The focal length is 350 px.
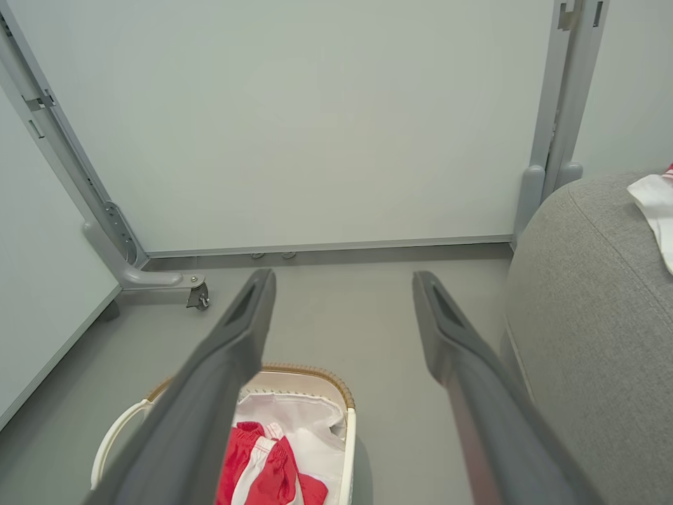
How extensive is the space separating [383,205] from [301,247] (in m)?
0.234

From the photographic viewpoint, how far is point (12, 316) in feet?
1.930

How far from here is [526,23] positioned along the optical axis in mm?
547

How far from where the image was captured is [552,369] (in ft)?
1.196

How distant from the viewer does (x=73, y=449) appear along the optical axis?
1.939 feet

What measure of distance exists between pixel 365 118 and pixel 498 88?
0.783 feet

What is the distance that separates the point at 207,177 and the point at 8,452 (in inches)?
25.77

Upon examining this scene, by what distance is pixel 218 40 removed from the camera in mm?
610

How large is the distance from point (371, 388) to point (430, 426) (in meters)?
0.111

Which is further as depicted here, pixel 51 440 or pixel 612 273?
pixel 51 440

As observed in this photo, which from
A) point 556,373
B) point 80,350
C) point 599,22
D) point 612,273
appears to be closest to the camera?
point 612,273

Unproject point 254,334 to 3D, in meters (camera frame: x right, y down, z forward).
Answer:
(-0.021, 0.021, 0.088)

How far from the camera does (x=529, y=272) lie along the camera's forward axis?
43.6 cm

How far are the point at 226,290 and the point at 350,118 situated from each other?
51.5 cm

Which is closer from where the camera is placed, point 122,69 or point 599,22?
point 599,22

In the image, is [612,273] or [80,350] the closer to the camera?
[612,273]

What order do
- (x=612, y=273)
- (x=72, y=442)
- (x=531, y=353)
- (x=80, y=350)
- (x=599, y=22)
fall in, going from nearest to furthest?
(x=612, y=273)
(x=531, y=353)
(x=599, y=22)
(x=72, y=442)
(x=80, y=350)

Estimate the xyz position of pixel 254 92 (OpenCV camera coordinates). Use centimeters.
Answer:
(-15.7, -30.9, 65.9)

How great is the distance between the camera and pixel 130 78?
66.8 cm

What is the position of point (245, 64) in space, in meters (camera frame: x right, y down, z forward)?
(-0.168, -0.348, 0.631)

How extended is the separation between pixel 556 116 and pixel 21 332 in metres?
1.054

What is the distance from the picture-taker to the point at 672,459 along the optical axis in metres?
0.215

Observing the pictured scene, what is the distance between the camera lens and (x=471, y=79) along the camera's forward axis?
60.5 centimetres
